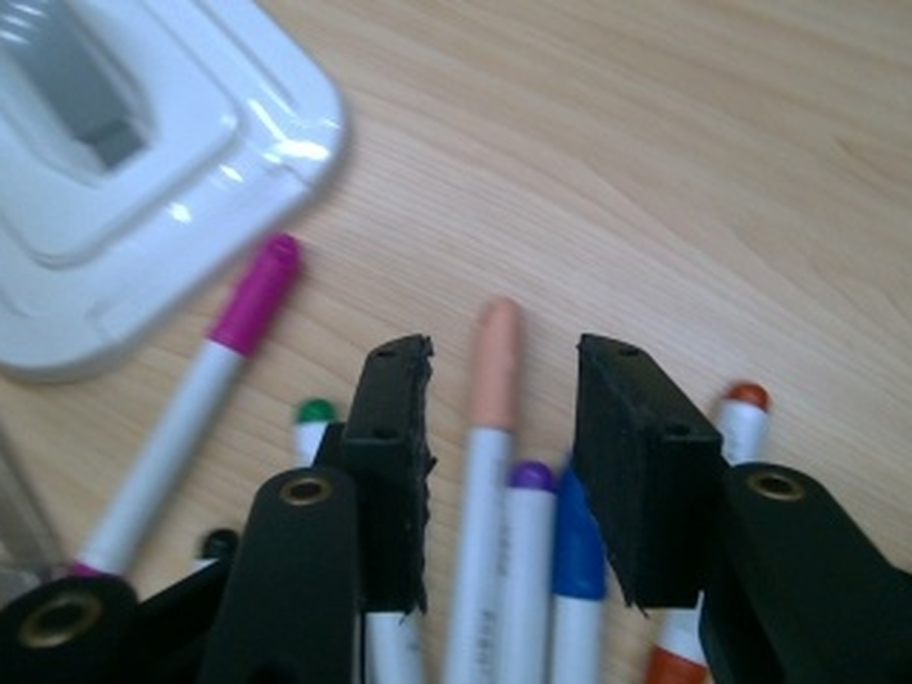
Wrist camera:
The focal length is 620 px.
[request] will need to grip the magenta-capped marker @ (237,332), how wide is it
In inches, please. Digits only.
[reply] 0.6
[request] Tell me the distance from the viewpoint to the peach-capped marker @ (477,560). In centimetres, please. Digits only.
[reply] 19.3
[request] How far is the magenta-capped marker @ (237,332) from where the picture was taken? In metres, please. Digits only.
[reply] 0.216
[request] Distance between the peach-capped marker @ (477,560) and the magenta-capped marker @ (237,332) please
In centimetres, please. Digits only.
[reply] 11.2
